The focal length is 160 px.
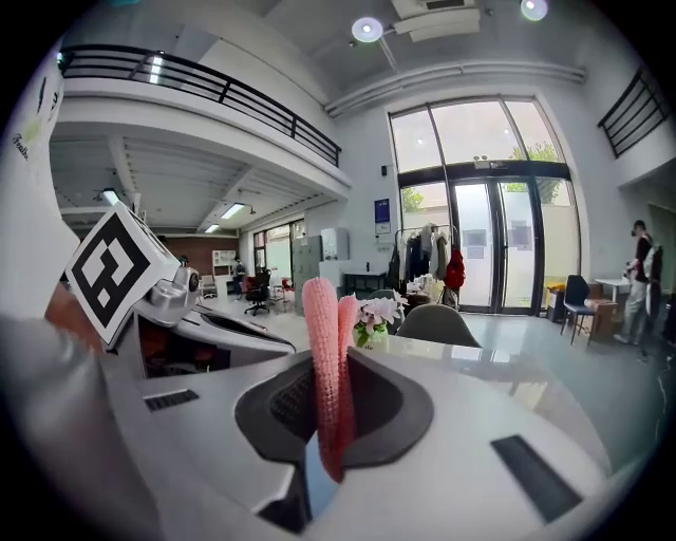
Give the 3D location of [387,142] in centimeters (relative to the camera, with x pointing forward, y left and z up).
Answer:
(274.1, -96.1, 266.2)

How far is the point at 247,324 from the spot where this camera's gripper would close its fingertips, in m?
0.100

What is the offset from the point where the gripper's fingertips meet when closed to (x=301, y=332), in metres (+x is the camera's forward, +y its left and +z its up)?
(0.552, 0.166, -0.223)

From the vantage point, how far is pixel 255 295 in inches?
158.37

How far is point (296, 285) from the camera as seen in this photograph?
150.09 inches

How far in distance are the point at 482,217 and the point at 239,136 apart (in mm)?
3866

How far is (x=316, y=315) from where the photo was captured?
8.8cm

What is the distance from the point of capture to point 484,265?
7.308 feet

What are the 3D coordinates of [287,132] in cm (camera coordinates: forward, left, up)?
(225.3, 95.4, 245.0)

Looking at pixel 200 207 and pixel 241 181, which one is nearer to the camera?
pixel 241 181

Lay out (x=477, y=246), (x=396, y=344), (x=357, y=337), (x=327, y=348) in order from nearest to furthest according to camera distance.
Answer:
(x=327, y=348), (x=357, y=337), (x=396, y=344), (x=477, y=246)

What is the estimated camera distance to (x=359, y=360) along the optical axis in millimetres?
84

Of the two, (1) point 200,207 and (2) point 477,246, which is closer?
(2) point 477,246

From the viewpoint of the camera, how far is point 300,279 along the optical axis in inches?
146.81

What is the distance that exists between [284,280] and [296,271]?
83.7 cm

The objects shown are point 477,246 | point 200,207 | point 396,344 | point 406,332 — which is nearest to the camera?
point 396,344

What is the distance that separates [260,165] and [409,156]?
282.4 cm

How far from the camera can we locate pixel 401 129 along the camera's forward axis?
2.721 metres

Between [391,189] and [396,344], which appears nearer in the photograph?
[396,344]

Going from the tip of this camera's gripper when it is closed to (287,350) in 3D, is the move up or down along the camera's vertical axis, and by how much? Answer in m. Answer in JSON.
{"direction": "down", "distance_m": 0.020}

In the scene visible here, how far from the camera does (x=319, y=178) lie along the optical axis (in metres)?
2.630

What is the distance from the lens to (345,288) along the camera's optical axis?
10.534 feet

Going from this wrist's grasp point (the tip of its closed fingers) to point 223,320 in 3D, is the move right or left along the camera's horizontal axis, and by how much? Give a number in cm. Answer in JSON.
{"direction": "left", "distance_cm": 11.1}

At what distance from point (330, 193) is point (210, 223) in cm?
429.0

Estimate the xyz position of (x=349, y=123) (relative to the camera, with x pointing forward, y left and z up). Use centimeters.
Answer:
(315.8, -20.0, 366.9)

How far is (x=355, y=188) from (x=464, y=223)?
2.288 meters
